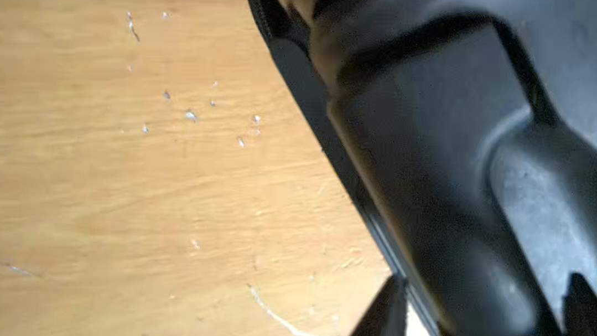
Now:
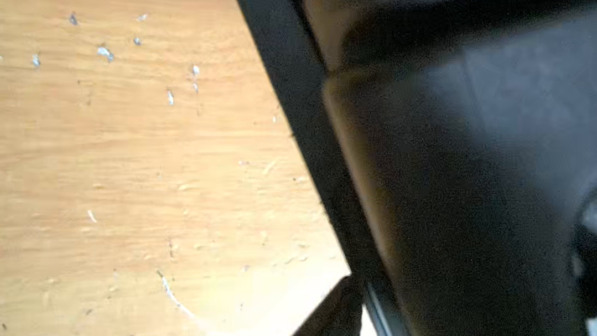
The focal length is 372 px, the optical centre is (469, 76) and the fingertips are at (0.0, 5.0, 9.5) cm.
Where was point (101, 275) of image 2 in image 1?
[207, 290]
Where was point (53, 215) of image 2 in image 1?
[169, 245]
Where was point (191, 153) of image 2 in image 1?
[261, 184]
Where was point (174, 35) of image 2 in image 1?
[238, 93]
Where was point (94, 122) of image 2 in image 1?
[190, 170]
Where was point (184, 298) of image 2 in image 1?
[269, 303]
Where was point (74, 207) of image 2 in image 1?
[183, 237]
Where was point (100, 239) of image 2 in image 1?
[204, 261]
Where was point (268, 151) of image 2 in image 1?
[319, 176]
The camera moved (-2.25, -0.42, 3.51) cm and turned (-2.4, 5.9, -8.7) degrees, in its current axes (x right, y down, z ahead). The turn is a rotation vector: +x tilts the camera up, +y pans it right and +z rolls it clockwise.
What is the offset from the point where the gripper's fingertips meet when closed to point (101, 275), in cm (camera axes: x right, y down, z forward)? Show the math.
Match in image 1: (207, 290)
Lens distortion: small, but non-square pixels can throw off triangulation
Depth by eye ≈ 18.0 cm
Right of the camera ≈ -17.9 cm
Down from the camera ≈ 9.1 cm
From the fingertips = (right, down, depth) − fingertips = (-17.9, 9.1, 18.0) − (0.0, 5.0, 9.5) = (-17.9, 4.1, 8.5) cm
Would the fingertips close on that exact spot? no
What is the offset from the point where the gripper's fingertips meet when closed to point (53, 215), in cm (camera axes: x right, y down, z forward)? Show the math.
Match in image 1: (169, 245)
Lens distortion: small
Without the rotation = (169, 245) rotated by (2.4, -5.9, 8.7) degrees = (82, 188)
Parallax in x = 82 − 53 = 29 px
Pixels from centre = 82 − 469 = -387 px
Depth = (focal length × move right − pixels from centre × move ahead) ÷ parallax = (372 × (-2.25) − (-387) × 3.51) ÷ 29 = (-837 − (-1358.37)) ÷ 29 = 521.37 ÷ 29 = 18.0 cm
Right of the camera ≈ -20.2 cm
Down from the camera ≈ 6.3 cm
From the fingertips = (right, down, depth) − fingertips = (-20.2, 6.3, 18.0) − (0.0, 5.0, 9.5) = (-20.2, 1.3, 8.5) cm
Would the fingertips close on that exact spot? no
